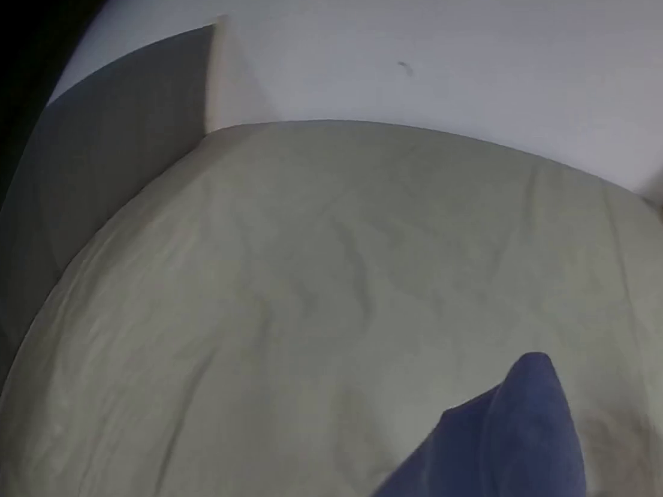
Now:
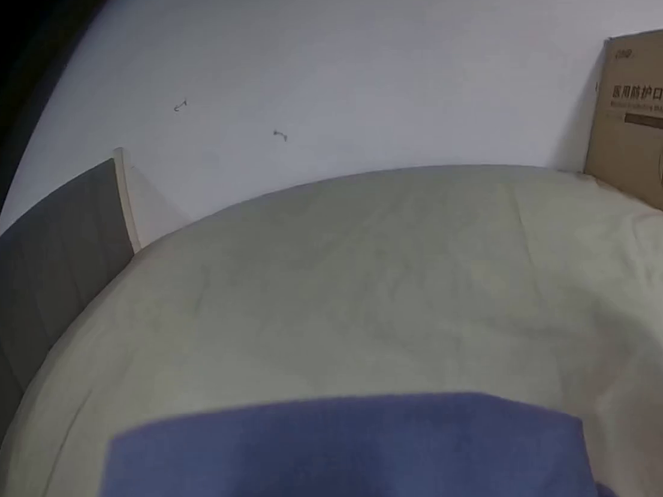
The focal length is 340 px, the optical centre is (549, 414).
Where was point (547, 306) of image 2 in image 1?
[649, 410]
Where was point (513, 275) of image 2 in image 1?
[630, 371]
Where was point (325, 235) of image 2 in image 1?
[475, 249]
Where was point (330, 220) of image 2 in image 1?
[470, 221]
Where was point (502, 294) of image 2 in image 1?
[626, 391]
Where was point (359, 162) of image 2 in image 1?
[470, 122]
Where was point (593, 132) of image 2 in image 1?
out of view
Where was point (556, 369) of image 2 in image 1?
[653, 466]
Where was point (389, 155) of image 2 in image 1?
[500, 127]
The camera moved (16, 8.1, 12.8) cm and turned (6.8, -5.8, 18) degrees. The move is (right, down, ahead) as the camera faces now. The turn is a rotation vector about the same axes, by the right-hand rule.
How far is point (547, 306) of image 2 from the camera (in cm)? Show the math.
In image 1: (649, 410)
Lens distortion: small
With the camera's turn undone = (649, 410) rotated by (-6.8, 5.8, -18) degrees = (687, 413)
Parallax in x = 687 − 547 = 140 px
Pixels from centre = 687 − 549 = 138 px
Depth = (focal length × move right − pixels from centre × move ahead) ÷ parallax = (340 × 16 − 138 × 12.8) ÷ 140 = (5440 − 1766.4) ÷ 140 = 3673.6 ÷ 140 = 26.2 cm
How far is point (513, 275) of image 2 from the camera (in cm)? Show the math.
In image 1: (630, 371)
Lens distortion: too large to triangulate
Depth by eye ≈ 28.2 cm
